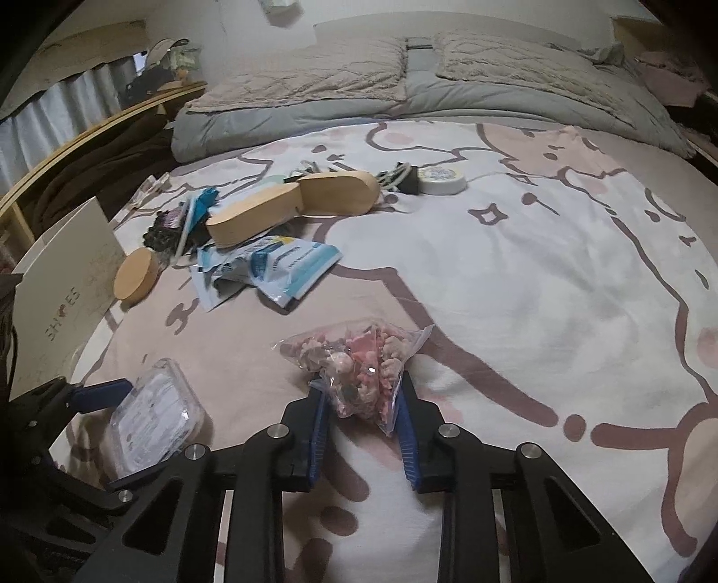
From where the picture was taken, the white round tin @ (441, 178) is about 24 cm away.
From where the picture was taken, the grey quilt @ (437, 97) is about 56 cm away.
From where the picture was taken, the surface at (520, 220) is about 18 cm away.
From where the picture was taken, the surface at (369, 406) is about 10 cm away.
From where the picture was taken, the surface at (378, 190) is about 23 cm away.
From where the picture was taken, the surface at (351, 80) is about 57 cm away.
